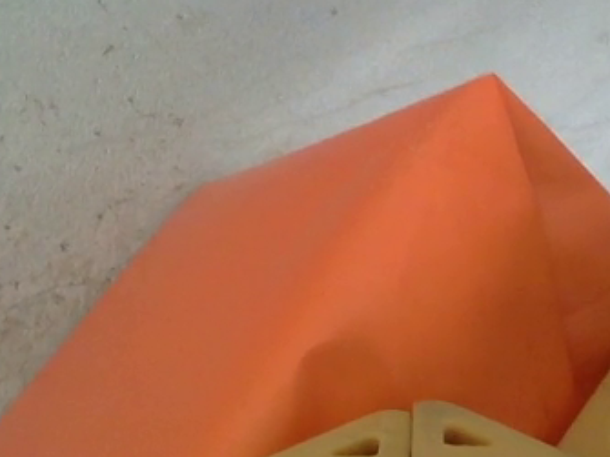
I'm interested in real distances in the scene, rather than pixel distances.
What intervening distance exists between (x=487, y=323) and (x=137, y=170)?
15.7 centimetres

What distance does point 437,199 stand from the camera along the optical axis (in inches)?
4.13

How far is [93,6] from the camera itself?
0.231m

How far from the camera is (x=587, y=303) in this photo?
110 millimetres

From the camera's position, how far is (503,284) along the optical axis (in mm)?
105

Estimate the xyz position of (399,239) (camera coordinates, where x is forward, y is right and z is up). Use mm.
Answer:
(103, 14, -2)

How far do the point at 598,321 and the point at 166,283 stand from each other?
10.2cm

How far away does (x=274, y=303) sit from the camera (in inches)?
4.41

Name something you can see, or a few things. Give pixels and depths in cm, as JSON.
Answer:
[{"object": "paper", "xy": [283, 328], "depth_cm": 10.2}]

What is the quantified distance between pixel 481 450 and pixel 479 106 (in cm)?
5.6

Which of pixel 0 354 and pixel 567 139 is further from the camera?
pixel 567 139

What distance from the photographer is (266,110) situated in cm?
25.6

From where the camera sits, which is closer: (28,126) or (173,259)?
(173,259)

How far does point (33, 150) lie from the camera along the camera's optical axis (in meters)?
0.222

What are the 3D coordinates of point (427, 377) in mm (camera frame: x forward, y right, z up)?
(99, 17, -21)

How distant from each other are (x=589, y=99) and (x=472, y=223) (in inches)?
10.32

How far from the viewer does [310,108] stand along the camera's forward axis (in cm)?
26.3

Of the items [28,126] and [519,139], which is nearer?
[519,139]
